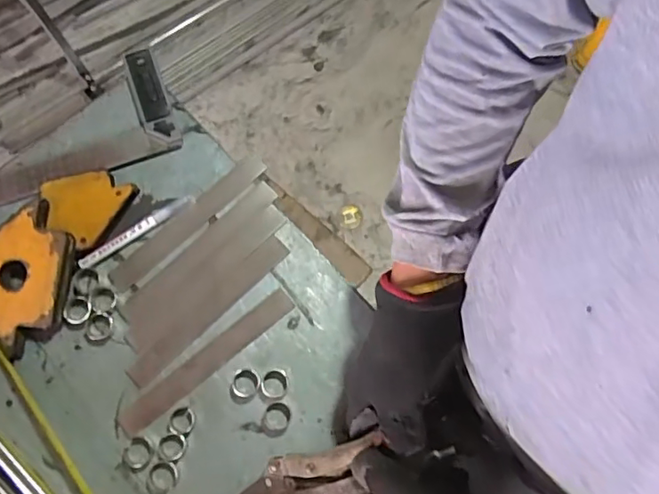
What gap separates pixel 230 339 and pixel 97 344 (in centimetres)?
12.8

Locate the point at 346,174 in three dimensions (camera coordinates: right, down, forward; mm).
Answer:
(48, -207, 1564)

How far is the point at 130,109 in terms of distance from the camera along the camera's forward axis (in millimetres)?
588

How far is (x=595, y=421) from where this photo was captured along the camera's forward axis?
0.309 meters

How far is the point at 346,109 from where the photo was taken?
1.620 meters

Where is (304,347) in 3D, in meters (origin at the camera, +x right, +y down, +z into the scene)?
(-0.024, 0.097, 0.531)

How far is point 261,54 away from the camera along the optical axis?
1683 millimetres

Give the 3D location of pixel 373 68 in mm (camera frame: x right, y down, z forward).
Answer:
(132, -544, 1678)

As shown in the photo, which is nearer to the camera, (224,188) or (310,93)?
(224,188)

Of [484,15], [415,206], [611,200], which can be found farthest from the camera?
[415,206]

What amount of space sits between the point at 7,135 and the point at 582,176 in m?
1.670

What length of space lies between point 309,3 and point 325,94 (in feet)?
1.133

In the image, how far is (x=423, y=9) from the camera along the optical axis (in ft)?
5.750

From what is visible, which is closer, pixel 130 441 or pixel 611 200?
pixel 611 200

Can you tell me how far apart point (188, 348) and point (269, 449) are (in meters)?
0.122

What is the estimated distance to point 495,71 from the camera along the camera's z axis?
1.246 feet

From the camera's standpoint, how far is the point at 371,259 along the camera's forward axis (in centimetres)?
147.3

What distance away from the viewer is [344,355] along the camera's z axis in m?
0.528

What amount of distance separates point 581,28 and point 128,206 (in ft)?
1.423

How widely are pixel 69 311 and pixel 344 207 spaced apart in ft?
3.467

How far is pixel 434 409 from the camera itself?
0.446 meters

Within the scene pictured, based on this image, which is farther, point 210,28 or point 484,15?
point 210,28

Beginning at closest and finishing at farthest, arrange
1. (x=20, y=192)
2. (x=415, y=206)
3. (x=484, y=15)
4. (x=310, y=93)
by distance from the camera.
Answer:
(x=484, y=15), (x=415, y=206), (x=20, y=192), (x=310, y=93)
